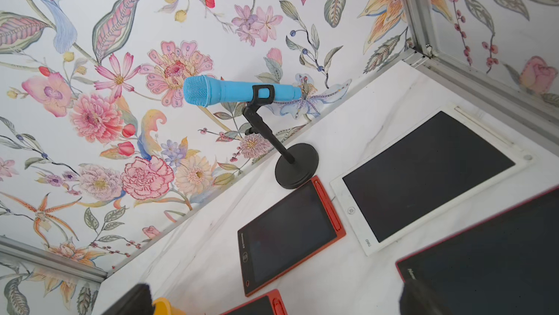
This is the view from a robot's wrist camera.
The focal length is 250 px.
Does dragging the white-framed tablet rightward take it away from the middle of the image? yes
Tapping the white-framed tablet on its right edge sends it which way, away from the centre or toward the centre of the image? toward the centre
